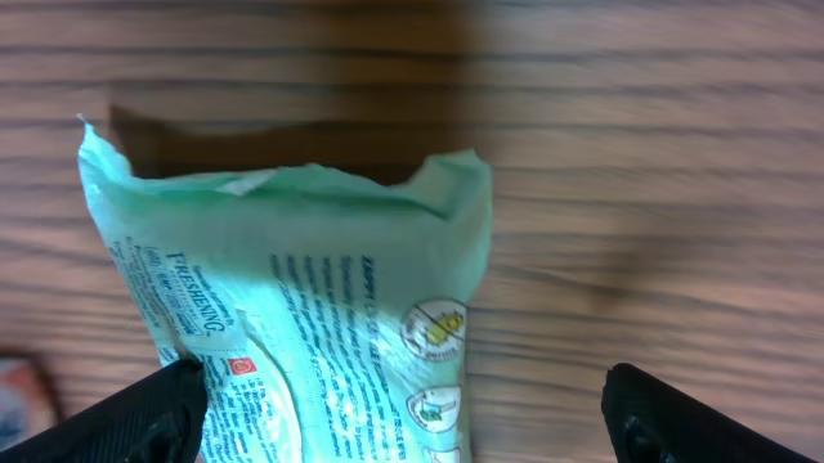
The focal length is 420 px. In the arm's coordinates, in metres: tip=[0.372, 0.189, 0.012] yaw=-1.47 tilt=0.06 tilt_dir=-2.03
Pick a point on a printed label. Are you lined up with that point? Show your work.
Printed label: at (433, 328)
Going straight down, the gripper lands at: (407, 382)
Offset right in the picture ≈ 0.004 m
Offset up in the picture ≈ 0.021 m
Picture right, in the arm's axes = (cos(yaw), sin(yaw)) = (cos(-1.47), sin(-1.47)) = (0.101, -0.995)
Picture up, in the arm's axes = (-sin(yaw), cos(yaw)) = (0.995, 0.101)
Move = offset right × picture right + offset up × picture up = 0.004 × (0.101, -0.995) + 0.021 × (0.995, 0.101) = (0.021, -0.002) m
Goal = tip + move = (0.372, 0.189) + (0.021, -0.002) = (0.393, 0.187) m
Length of the move = √(0.021² + (-0.002)²) = 0.021 m
Lined up (within 0.02 m)? 0.021 ≥ 0.02, so no
